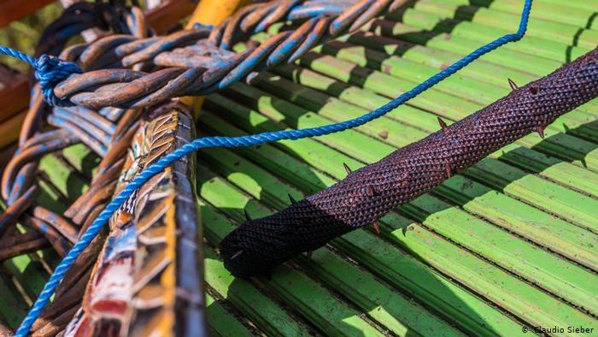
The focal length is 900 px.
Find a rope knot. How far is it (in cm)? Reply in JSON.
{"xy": [54, 77], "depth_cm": 58.7}
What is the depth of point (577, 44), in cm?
67.1
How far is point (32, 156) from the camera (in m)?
0.658
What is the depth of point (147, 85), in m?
0.587
